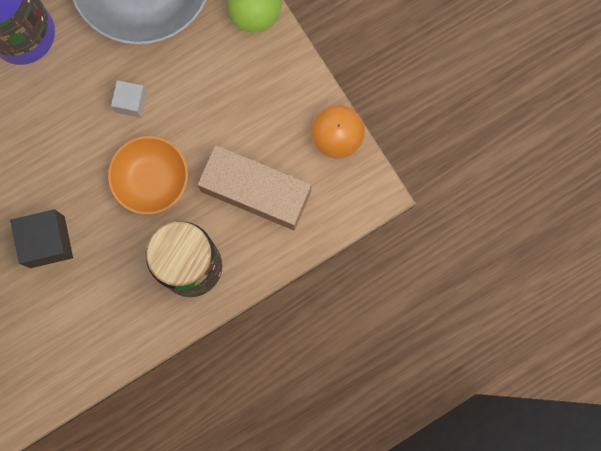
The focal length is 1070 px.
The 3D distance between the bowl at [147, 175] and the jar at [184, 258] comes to 0.20 metres.
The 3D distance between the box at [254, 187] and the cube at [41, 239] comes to 0.27 metres.
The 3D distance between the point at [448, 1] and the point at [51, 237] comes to 1.04 metres.
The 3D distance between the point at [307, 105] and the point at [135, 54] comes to 0.24 metres.
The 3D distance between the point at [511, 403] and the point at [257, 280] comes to 0.44 metres.
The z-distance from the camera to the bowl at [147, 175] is 1.37 metres.
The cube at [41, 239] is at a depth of 1.31 metres.
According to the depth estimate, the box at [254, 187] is 1.32 metres from the camera.
